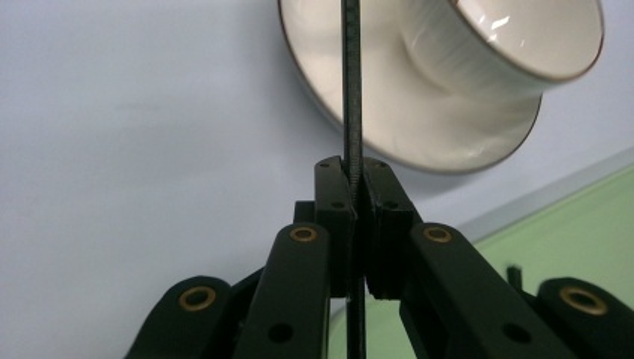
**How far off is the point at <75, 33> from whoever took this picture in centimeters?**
~16.6 cm

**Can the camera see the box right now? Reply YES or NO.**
NO

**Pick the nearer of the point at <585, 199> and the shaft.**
the shaft

